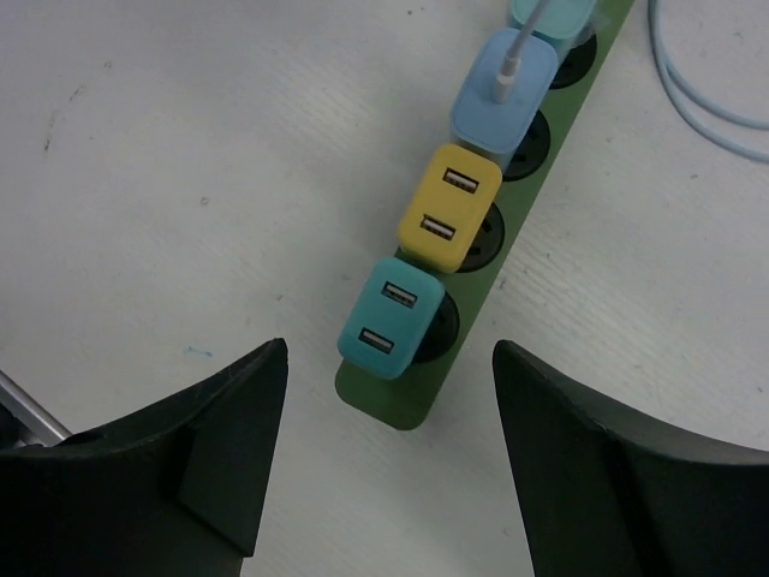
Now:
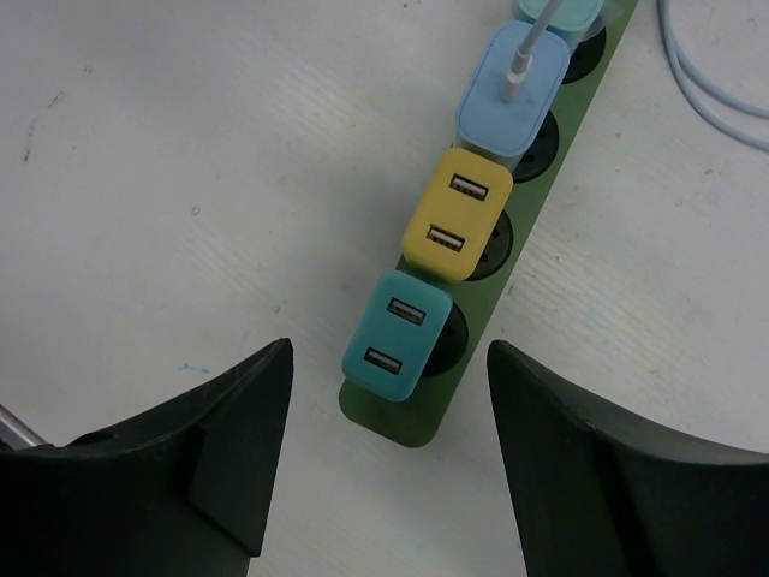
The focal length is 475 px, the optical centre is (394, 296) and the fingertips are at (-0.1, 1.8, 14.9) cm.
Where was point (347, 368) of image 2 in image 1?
[343, 347]
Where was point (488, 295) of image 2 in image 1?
[479, 287]
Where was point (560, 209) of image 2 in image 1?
[552, 209]
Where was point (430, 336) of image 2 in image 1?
[421, 319]
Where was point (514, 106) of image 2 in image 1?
[505, 106]
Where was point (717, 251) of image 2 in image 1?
[702, 253]
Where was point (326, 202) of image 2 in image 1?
[328, 196]
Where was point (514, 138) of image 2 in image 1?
[505, 136]
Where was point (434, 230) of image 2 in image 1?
[427, 219]
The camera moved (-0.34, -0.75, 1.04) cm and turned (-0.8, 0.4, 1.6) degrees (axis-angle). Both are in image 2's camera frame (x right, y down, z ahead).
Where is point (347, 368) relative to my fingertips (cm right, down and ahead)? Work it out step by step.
In image 1: (343, 347)
Lens distortion: small
Corrected for the turn = (343, 347) rotated by (0.8, -0.4, -1.6) degrees = (341, 342)
Shift in y = 342 - 368 = -26 px
Pixels from centre = 342 - 296 = 46 px
Depth = (focal length * move down - pixels from centre * move ahead) / shift = (475 * (-0.75) - 46 * 1.04) / (-26) = (-356.25 - 47.84) / (-26) = -404.09 / (-26) = 15.5 cm
Right of the camera = (x - centre x) * depth / focal length = (347 - 394) * 15.5 / 475 = -1.5 cm
Down from the camera = (y - centre y) * depth / focal length = (368 - 296) * 15.5 / 475 = 2.3 cm
From the fingertips = (right, down, depth) - fingertips = (-1.5, 2.3, 15.5) - (-0.1, 1.8, 14.9) = (-1.4, 0.5, 0.6) cm
Would closing now pinch that exact spot? yes
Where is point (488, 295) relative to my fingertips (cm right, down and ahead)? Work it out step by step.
In image 1: (479, 287)
Lens distortion: small
Corrected for the turn = (479, 287) rotated by (0.8, -0.4, -1.6) degrees = (475, 278)
Shift in y = 278 - 295 = -17 px
Pixels from centre = 278 - 296 = -18 px
Depth = (focal length * move down - pixels from centre * move ahead) / shift = (475 * (-0.75) - (-18) * 1.04) / (-17) = (-356.25 - (-18.72)) / (-17) = -337.53 / (-17) = 19.9 cm
Right of the camera = (x - centre x) * depth / focal length = (488 - 394) * 19.9 / 475 = 3.9 cm
Down from the camera = (y - centre y) * depth / focal length = (295 - 296) * 19.9 / 475 = 0.0 cm
From the fingertips = (right, down, depth) - fingertips = (3.9, 0.0, 19.9) - (-0.1, 1.8, 14.9) = (4.0, -1.8, 5.0) cm
Would closing now pinch that exact spot? no
